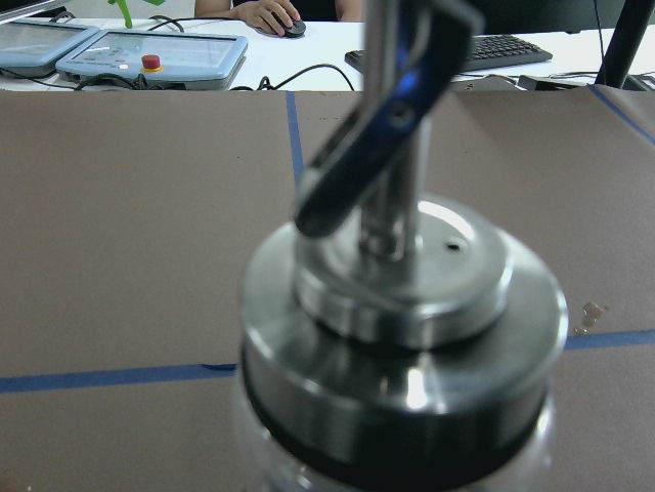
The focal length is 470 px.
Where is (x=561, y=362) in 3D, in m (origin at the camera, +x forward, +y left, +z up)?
(0.287, -0.141, -0.072)

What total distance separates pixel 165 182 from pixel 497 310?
35.4cm

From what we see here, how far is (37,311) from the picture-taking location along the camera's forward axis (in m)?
0.296

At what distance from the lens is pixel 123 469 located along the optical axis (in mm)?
224

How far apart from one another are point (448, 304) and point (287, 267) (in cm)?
5.1

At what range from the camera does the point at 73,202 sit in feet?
1.263

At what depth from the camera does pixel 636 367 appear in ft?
0.943

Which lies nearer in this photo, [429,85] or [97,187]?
[429,85]

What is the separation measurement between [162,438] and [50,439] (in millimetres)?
54

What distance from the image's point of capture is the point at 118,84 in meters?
0.776

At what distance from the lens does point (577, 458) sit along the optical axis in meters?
0.241

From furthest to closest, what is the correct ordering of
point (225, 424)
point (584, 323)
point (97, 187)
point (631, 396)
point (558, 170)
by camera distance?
1. point (558, 170)
2. point (97, 187)
3. point (584, 323)
4. point (631, 396)
5. point (225, 424)

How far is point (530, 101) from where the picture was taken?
0.600m

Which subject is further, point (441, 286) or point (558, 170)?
point (558, 170)

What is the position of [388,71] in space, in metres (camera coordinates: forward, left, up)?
(0.102, -0.013, 0.037)

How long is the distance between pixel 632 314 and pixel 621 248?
0.249 ft

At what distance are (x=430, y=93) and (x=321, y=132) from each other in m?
0.413

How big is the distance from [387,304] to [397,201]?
26 mm

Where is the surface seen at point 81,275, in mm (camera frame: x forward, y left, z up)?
(322, 168, -21)

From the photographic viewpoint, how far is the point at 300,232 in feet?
0.399

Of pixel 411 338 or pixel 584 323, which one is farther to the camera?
pixel 584 323

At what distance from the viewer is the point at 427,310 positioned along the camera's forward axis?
0.114 meters

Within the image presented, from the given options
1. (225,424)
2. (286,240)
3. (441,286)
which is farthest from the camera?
(225,424)
